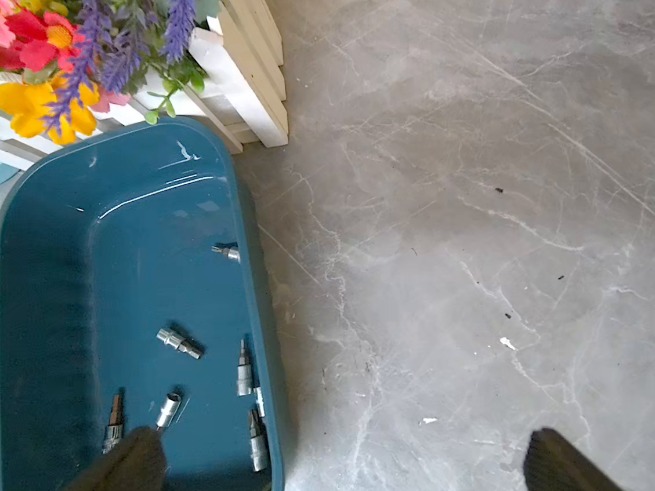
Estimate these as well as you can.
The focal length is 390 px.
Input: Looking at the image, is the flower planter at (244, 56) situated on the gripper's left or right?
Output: Left.
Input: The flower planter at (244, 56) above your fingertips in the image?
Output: Yes.
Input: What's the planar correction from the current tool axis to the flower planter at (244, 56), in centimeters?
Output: Left by 5.7 cm, then up by 6.8 cm.
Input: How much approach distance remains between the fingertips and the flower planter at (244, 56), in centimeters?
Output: 18.4 cm.
